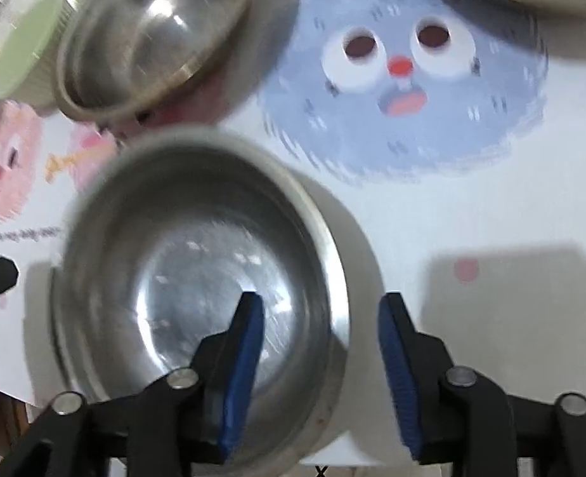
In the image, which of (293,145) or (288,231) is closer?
(288,231)

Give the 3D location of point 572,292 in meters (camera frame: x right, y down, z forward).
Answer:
(0.140, 0.031, 0.159)

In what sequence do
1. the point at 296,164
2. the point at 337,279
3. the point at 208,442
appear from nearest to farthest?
the point at 208,442, the point at 337,279, the point at 296,164

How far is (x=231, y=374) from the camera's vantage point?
0.271ft

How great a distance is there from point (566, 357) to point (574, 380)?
14 mm

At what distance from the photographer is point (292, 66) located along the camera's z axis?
0.228m

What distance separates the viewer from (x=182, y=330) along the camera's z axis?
0.754 feet

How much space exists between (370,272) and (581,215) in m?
0.118

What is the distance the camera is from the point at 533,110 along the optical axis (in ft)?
0.573

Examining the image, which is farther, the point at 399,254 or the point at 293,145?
the point at 293,145

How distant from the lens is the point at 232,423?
73 mm

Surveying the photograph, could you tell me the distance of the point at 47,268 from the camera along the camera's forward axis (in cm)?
28.6

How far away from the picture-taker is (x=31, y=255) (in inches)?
11.73

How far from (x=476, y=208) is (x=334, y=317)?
9.6cm

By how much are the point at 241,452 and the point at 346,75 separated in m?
0.213

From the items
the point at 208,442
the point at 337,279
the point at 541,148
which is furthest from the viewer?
the point at 541,148

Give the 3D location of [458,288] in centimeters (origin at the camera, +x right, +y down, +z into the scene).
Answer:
(8.2, 2.6, 18.1)

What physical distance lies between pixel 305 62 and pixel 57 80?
188 mm

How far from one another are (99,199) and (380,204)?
0.158m

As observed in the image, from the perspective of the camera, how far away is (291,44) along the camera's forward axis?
0.231 m

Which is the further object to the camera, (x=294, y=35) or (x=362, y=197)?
(x=294, y=35)

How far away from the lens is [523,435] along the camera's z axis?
62 millimetres

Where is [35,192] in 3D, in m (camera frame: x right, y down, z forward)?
(-0.243, -0.037, 0.307)
